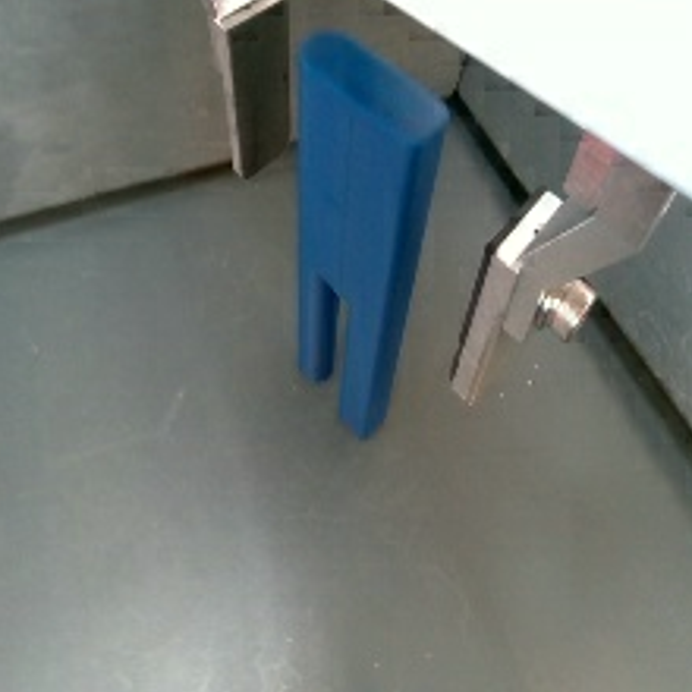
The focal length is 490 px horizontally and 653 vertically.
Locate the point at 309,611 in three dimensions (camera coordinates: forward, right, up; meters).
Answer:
(0.156, -0.012, -0.064)

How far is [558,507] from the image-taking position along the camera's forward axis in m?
0.179

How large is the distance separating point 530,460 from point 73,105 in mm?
223

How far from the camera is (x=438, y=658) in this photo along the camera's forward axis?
0.153m

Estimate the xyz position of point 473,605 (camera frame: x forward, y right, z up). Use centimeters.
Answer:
(16.1, 4.1, -6.3)

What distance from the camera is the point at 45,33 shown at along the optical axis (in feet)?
0.675

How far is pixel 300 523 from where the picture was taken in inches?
6.66

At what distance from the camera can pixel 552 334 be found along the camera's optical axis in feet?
0.703

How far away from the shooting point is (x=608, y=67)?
0.226 feet

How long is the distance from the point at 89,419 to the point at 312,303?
0.092m

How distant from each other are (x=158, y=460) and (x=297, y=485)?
0.051 meters

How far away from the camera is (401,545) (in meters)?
0.168

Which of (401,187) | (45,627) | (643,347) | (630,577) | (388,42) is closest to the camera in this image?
(401,187)

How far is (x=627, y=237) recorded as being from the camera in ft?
0.297

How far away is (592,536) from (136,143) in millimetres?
225

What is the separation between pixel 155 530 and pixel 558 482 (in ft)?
0.473

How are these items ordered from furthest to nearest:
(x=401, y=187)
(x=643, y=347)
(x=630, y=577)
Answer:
(x=643, y=347)
(x=630, y=577)
(x=401, y=187)

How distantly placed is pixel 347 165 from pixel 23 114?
171 mm

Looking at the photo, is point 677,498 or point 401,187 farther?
point 677,498

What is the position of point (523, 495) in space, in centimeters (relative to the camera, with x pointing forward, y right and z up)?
(18.0, 6.4, -4.0)

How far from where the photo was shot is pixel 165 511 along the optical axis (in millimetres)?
167

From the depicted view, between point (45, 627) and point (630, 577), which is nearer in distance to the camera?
point (45, 627)

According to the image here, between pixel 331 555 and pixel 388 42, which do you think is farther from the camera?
pixel 388 42
